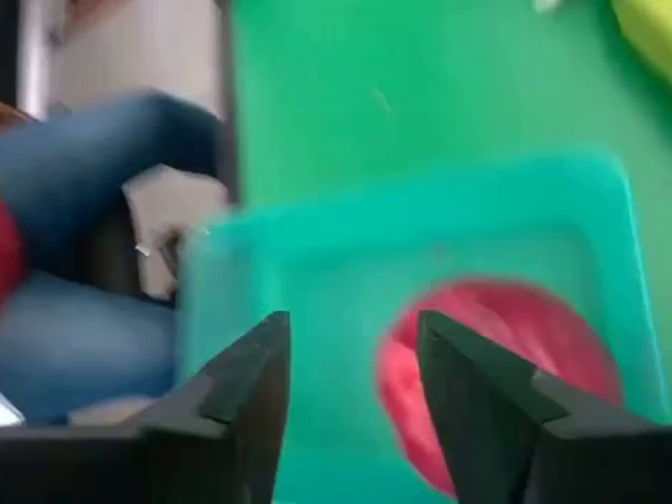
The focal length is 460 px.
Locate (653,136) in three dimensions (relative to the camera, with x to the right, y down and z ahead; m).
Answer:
(0.138, -0.050, 0.202)

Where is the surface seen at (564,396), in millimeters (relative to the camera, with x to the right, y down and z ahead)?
(31, 20, 64)

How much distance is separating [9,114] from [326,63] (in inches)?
84.39

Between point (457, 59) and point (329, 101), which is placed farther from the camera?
point (329, 101)

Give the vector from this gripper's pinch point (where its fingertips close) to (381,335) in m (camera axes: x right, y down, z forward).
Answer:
(0.017, 0.025, 0.125)

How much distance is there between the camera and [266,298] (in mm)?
259

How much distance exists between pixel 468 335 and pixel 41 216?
2.271 feet

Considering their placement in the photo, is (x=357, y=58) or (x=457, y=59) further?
(x=357, y=58)

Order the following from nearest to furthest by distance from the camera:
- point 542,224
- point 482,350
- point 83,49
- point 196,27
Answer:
point 482,350 < point 542,224 < point 196,27 < point 83,49

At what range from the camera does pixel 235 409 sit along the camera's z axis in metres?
0.06

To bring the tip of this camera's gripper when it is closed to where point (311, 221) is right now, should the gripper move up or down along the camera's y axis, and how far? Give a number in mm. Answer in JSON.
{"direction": "up", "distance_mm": 33}

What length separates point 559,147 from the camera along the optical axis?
220mm

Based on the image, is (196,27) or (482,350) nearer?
(482,350)

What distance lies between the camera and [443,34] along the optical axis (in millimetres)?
262

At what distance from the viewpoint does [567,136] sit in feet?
0.72

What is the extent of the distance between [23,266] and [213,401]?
0.70 meters

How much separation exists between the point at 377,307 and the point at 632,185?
0.13m

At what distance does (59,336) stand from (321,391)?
0.53m

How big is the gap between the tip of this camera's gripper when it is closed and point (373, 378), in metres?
0.13

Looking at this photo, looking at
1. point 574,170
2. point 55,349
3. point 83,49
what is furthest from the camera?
point 83,49

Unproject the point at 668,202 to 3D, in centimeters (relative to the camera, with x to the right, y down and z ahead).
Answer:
(13.9, -2.1, 19.5)

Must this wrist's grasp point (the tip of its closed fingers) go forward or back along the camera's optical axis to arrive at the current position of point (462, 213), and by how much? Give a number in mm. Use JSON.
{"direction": "forward", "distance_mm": 105}

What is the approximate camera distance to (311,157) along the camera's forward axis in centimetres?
29.4

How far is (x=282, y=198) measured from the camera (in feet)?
0.98

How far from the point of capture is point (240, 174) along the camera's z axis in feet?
1.05

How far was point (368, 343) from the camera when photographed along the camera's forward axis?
0.24 metres

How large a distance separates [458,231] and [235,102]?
200mm
